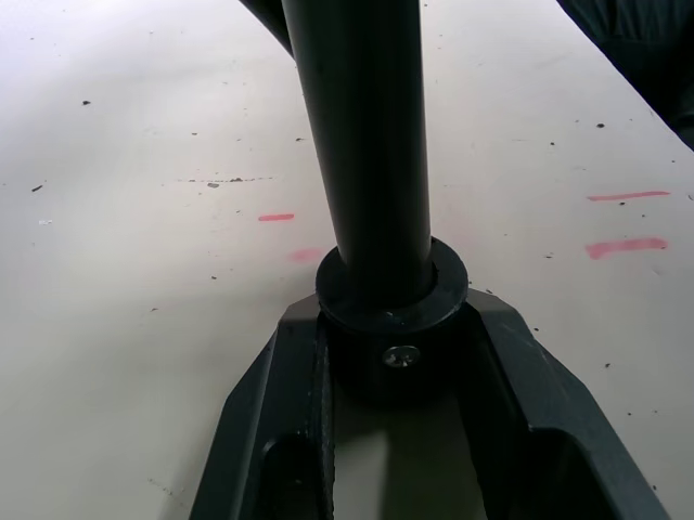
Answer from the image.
Is pixel (492,185) more remote from the camera than pixel (196,460)? Return a boolean.
True
Taking depth into account, what's the distance between pixel (157,267) and pixel (196,460)? I need it in cm. Tell me briefly.
It comes to 5.8 cm.
How much distance separates the camera from pixel (191,232)? I need it in cm. Tell me briefly.
Roughly 12.9 cm from the viewpoint.
I wonder if pixel (357,195) is further away from the camera than pixel (492,229). Return a boolean.
False
